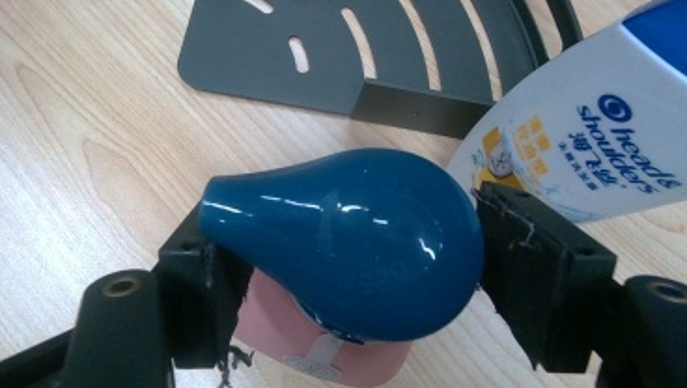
further back: the spot at pixel [90, 12] or the spot at pixel [527, 140] - the spot at pixel [90, 12]
further back: the dark grey fan-shaped slotted rack at [378, 32] or the spot at pixel [129, 118] - the dark grey fan-shaped slotted rack at [378, 32]
further back: the spot at pixel [165, 94] or the spot at pixel [490, 138] - the spot at pixel [165, 94]
measured depth of the spot at pixel [437, 124] - 9.0 in
